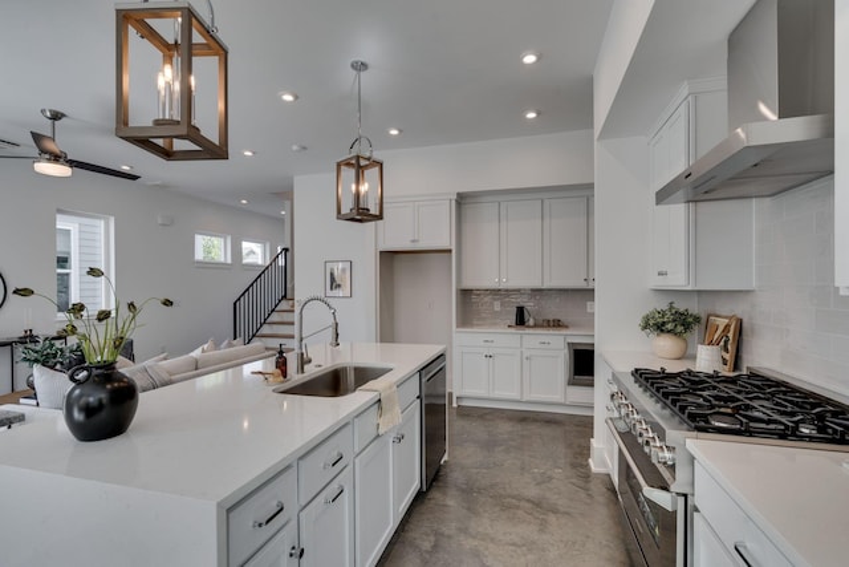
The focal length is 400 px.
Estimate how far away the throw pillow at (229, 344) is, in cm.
399.1
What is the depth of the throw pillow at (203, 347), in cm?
393.6
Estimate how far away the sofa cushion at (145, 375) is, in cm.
251.7
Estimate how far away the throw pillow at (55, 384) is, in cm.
244.7
